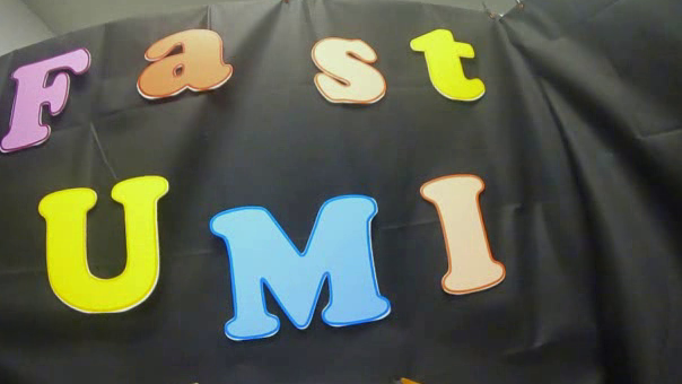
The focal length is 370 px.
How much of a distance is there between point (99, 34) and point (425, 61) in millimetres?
894

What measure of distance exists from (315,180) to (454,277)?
0.400 m

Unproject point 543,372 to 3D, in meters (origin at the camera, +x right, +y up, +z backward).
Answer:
(0.540, -0.483, -0.701)

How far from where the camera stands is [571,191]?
2.729 ft

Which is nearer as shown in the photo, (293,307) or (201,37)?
(293,307)

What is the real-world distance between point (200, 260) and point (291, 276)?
19.2 centimetres

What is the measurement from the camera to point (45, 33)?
150.9 centimetres

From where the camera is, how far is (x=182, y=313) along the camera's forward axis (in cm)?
63.6

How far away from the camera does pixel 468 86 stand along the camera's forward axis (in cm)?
93.4

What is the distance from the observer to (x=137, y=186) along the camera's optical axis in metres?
0.665

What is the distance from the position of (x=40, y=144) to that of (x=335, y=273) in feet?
2.550

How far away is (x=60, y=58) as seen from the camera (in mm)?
676

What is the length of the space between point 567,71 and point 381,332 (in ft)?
3.097

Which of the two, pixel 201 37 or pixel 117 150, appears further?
pixel 201 37

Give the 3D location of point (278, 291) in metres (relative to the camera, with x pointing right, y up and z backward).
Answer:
(-0.125, -0.230, -0.697)

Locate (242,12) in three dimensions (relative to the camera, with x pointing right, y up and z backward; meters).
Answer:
(-0.246, 0.571, -0.855)

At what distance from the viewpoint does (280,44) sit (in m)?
0.848

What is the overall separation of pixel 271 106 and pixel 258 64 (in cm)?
14.0

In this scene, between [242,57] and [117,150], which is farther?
[242,57]

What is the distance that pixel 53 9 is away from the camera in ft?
4.632

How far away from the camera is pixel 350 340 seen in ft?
2.303
